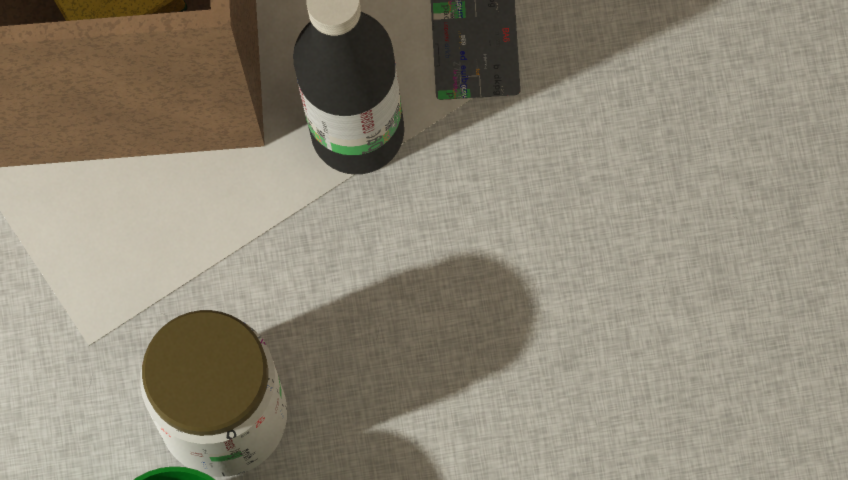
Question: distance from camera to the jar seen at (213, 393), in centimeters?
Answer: 191

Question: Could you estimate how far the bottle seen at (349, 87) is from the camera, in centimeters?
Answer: 192

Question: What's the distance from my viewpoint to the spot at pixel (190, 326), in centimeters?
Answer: 192

